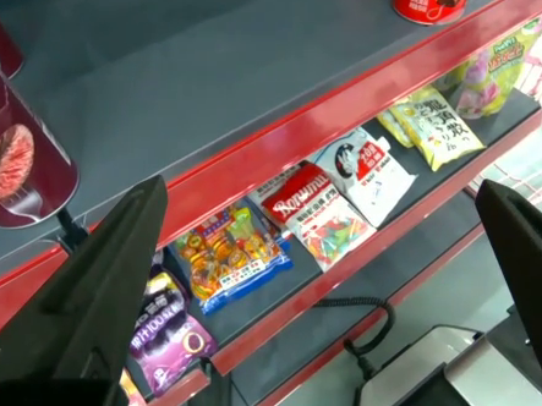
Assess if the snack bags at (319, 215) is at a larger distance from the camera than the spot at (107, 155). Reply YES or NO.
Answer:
YES.
